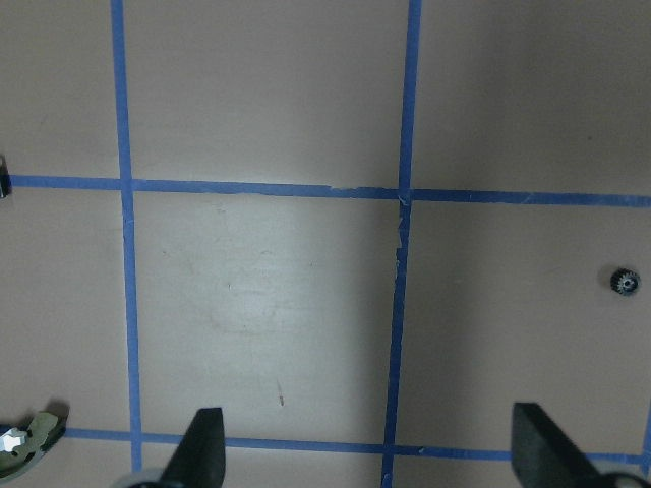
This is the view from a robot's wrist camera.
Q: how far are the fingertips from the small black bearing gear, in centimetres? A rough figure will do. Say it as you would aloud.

thirty-five centimetres

